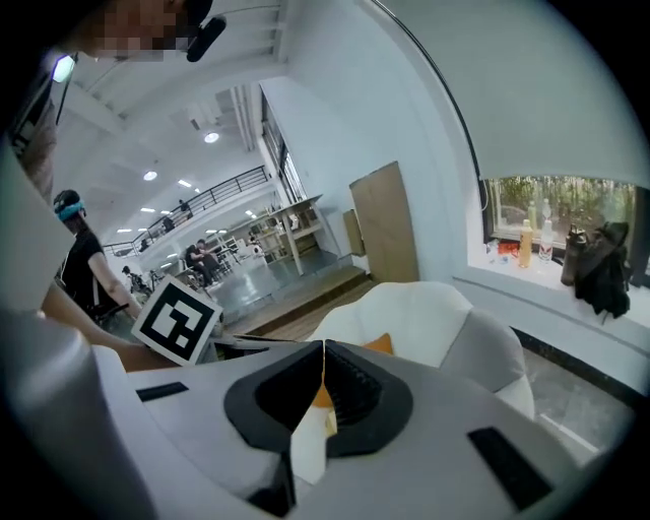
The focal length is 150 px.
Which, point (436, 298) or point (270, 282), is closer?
point (436, 298)

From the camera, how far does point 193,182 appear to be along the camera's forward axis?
4.31 meters

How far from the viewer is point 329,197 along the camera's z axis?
1.84 m

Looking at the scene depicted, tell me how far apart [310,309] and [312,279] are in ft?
1.33

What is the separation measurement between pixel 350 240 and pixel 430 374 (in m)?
1.70

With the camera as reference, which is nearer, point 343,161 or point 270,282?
point 343,161

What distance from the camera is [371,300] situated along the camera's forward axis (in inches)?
26.64

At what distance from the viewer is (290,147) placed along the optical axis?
2.23m

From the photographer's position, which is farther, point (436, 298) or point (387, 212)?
point (387, 212)

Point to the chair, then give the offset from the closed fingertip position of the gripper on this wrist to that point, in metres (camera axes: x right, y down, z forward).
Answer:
(428, 304), offset (0.389, 0.092, 0.393)

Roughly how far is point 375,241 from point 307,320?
929mm

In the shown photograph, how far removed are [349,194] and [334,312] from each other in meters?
1.17

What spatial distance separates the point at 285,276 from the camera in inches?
76.77

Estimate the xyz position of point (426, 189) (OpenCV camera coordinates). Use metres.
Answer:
(0.546, -0.414, 0.693)

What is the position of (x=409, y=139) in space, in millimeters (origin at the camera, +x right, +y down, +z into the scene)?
(451, -675, 619)

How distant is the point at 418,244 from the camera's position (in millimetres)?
918

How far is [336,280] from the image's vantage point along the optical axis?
151.2 centimetres

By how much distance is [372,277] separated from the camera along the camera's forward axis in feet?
5.31
